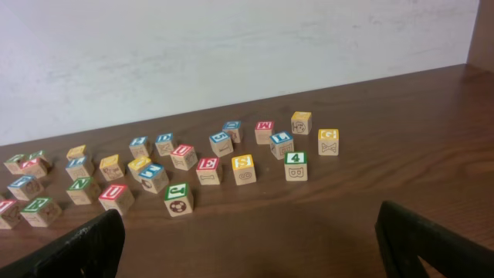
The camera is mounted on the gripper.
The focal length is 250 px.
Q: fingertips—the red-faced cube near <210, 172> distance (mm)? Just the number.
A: 274
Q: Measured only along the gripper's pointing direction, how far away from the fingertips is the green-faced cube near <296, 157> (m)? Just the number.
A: 0.235
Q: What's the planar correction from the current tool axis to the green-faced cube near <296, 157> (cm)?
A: 7.0 to the right; 9.9 down
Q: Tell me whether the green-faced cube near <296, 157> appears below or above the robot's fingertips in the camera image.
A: above
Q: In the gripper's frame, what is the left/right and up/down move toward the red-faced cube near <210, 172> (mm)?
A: 51 to the left; 126 down
